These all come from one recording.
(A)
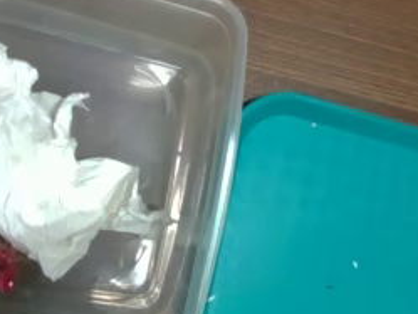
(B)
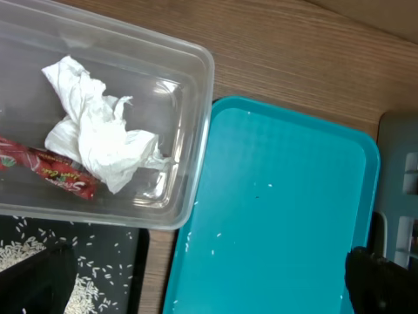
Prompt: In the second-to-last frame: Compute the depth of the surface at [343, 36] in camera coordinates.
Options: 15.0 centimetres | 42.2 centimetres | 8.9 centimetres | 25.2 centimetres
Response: 42.2 centimetres

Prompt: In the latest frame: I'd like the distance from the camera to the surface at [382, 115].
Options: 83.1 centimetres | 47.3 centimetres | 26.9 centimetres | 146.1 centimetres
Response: 47.3 centimetres

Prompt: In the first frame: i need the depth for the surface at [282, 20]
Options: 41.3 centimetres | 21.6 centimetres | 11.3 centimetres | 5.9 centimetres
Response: 41.3 centimetres

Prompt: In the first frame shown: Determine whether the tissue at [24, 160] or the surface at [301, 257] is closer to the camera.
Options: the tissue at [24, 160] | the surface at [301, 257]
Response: the tissue at [24, 160]

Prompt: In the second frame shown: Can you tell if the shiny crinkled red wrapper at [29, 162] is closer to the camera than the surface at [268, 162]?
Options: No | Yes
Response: Yes

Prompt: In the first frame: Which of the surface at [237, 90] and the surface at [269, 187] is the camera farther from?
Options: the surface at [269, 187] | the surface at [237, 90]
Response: the surface at [269, 187]

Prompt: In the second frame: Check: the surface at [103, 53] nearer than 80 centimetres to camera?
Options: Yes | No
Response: Yes

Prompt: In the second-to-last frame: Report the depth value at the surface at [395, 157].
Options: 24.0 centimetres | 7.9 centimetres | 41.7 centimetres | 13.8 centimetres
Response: 41.7 centimetres

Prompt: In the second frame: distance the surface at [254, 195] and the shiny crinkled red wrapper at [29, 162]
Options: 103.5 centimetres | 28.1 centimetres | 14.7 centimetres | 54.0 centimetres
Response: 28.1 centimetres

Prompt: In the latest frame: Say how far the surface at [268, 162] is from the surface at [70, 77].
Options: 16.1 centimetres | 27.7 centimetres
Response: 27.7 centimetres

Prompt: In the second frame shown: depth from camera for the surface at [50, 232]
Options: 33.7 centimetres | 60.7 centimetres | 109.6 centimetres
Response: 33.7 centimetres

